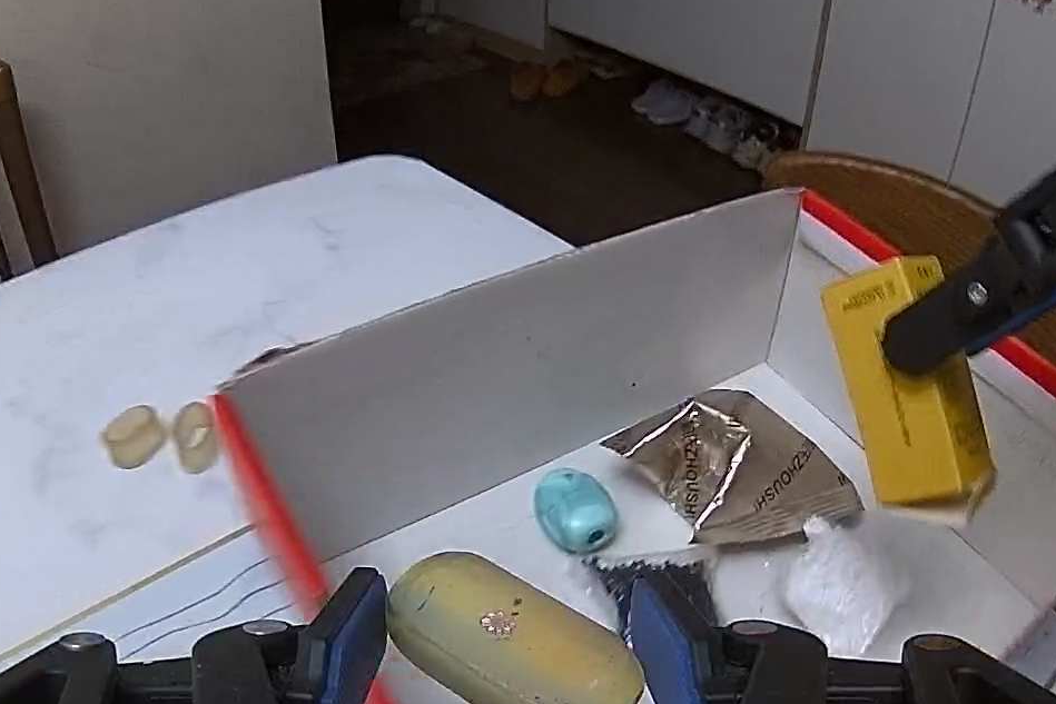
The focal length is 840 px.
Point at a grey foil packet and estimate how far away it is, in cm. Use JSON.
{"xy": [724, 457], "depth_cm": 34.0}
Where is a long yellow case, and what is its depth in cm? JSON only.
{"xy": [928, 453], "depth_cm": 20.9}
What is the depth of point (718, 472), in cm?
34.4
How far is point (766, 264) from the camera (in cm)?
38.8
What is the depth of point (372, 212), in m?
0.56
